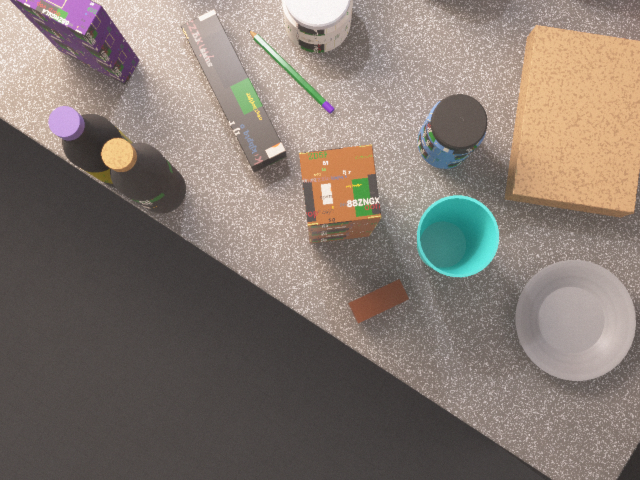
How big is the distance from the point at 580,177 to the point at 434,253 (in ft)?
0.632

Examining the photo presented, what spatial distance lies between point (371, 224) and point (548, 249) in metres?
0.269

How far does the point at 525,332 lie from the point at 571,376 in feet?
0.242

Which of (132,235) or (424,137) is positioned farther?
(132,235)

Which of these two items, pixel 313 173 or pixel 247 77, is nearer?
pixel 313 173

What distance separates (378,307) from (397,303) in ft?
0.075

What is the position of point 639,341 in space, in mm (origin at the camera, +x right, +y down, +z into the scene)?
(387, 123, 1020)

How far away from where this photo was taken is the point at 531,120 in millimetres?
996

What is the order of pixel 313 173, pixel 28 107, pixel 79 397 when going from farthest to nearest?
pixel 79 397 > pixel 28 107 > pixel 313 173

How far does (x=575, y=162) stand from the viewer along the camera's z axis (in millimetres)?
992

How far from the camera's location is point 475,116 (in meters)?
0.923

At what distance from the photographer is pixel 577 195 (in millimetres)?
988

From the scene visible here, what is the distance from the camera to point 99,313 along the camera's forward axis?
1.742 meters

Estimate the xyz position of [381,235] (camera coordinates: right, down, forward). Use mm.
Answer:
(75, -6, 1030)

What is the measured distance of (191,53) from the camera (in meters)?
1.049

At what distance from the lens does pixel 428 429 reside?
1723mm

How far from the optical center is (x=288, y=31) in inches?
40.36
